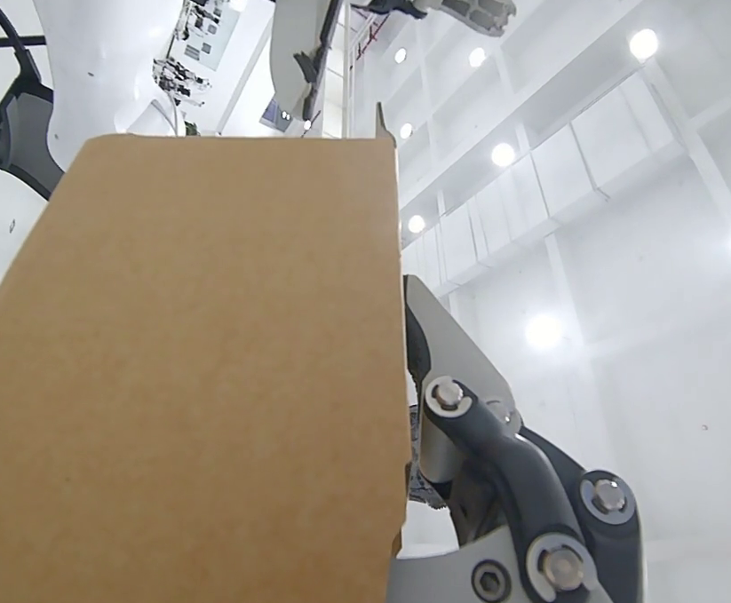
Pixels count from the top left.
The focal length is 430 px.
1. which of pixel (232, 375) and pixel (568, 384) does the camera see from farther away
pixel (568, 384)
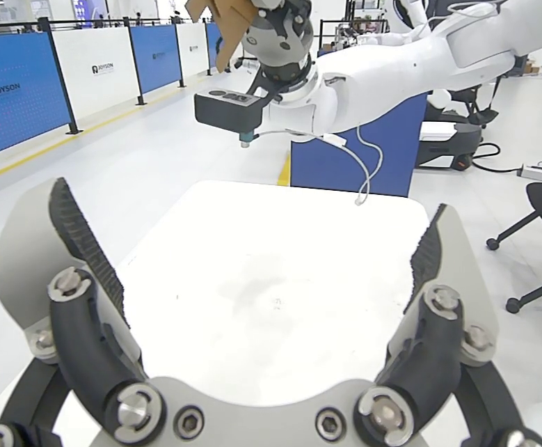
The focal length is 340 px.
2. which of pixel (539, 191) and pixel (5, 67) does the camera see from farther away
pixel (5, 67)
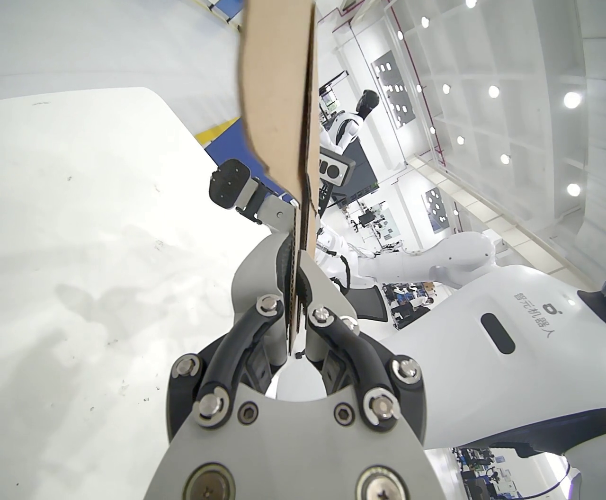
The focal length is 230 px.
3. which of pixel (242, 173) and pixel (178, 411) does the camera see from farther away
pixel (242, 173)
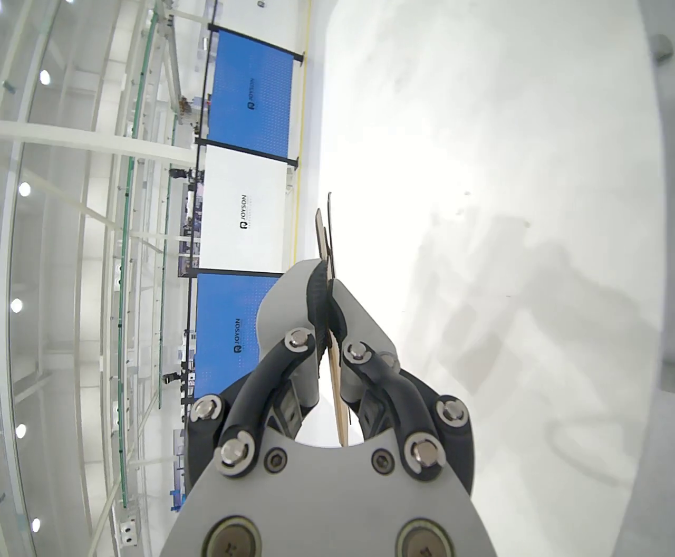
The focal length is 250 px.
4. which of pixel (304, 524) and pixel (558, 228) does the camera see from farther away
pixel (558, 228)
